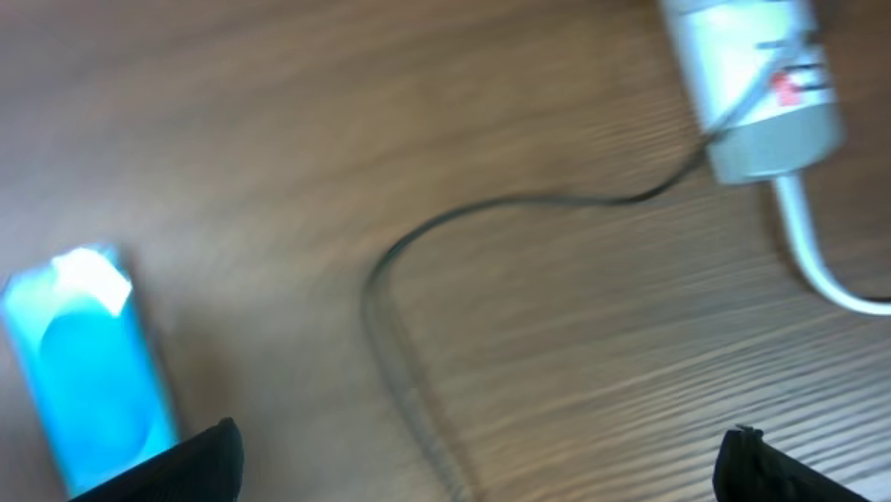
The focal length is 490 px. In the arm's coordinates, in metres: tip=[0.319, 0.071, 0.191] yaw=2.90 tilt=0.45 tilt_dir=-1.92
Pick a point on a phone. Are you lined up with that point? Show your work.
Phone: pixel (96, 385)
Going straight down, the gripper lands at: (464, 336)
Offset right in the image ≈ -0.214 m
Offset up in the image ≈ -0.028 m
Image right, in the arm's axes = (cos(yaw), sin(yaw)) = (cos(2.90), sin(2.90)) = (-0.971, 0.239)
Image up, in the arm's axes = (-sin(yaw), cos(yaw)) = (-0.239, -0.971)
Move = offset right * image right + offset up * image up = -0.214 * (-0.971, 0.239) + (-0.028) * (-0.239, -0.971) = (0.214, -0.024) m
New position = tip + move = (0.319, 0.071) + (0.214, -0.024) = (0.533, 0.047) m
Length of the move = sqrt(0.214^2 + (-0.024)^2) = 0.215 m
Lined up (within 0.02 m)? 0.215 >= 0.02, so no
